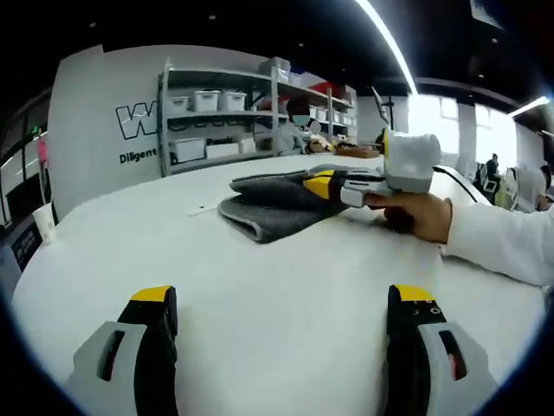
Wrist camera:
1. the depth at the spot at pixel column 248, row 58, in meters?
I'd estimate 2.406 m.
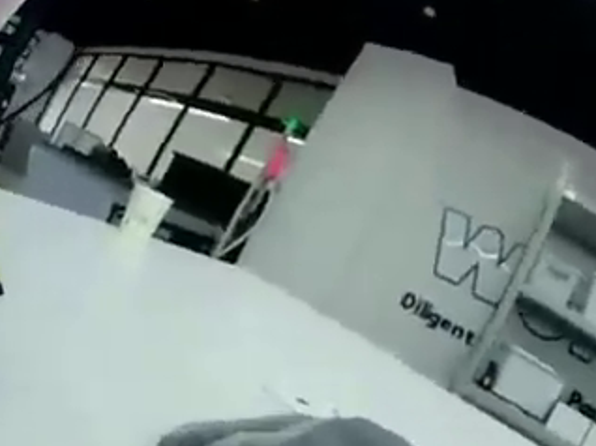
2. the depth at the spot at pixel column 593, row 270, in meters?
I'd estimate 2.007 m.
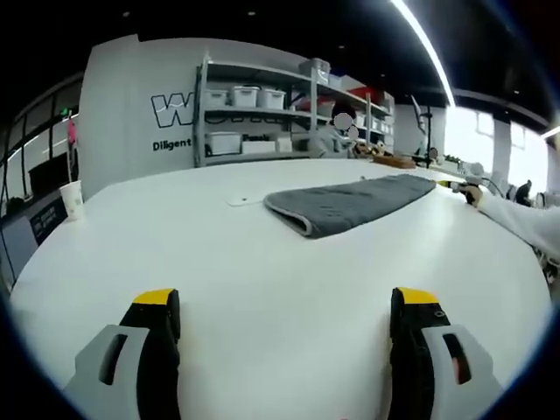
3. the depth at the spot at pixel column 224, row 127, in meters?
I'd estimate 2.323 m.
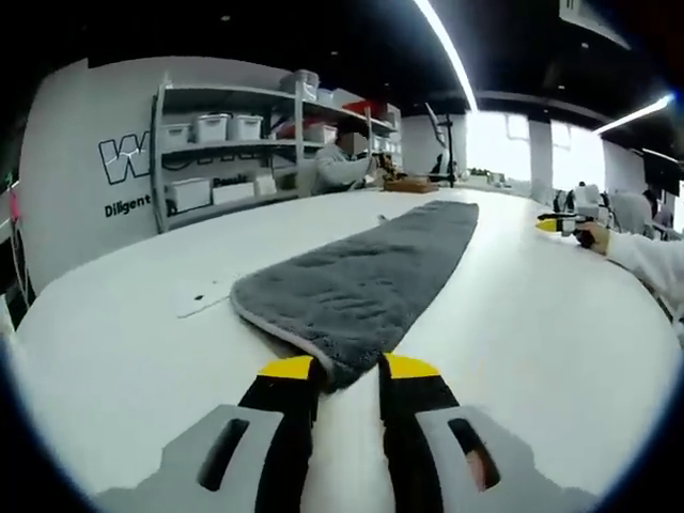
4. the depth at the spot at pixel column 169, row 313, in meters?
I'd estimate 0.174 m.
